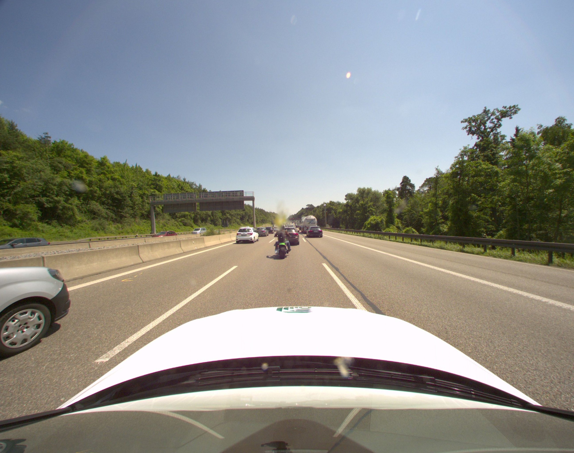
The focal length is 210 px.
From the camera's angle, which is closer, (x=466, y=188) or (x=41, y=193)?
(x=466, y=188)

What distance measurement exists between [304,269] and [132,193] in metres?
55.0

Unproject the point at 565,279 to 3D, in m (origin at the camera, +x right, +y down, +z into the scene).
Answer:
(7.17, 1.41, 5.61)

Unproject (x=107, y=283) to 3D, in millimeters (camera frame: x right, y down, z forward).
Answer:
(-5268, 1650, 6151)

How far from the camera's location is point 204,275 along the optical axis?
7003 millimetres

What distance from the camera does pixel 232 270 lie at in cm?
768

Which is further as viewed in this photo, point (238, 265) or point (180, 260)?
point (180, 260)

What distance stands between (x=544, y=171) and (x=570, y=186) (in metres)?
3.33

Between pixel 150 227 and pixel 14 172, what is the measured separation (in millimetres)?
24835

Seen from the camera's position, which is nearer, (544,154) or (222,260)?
(222,260)

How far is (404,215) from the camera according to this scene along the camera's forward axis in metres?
52.4

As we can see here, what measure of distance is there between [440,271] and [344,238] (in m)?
17.3

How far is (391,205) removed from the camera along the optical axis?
45.4 metres

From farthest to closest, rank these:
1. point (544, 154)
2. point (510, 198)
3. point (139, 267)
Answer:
point (510, 198)
point (544, 154)
point (139, 267)

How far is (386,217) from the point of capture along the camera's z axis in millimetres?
45970

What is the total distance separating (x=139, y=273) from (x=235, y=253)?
5744mm

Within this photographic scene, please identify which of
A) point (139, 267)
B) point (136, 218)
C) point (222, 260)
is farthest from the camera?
point (136, 218)

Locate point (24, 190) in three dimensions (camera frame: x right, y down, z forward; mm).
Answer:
(-34497, -4408, 27805)

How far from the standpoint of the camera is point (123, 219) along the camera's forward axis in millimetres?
46128

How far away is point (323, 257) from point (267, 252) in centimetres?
385

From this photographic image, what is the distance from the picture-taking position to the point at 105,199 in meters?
40.6

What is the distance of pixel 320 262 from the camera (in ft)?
29.1

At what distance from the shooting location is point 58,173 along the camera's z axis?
3449 centimetres
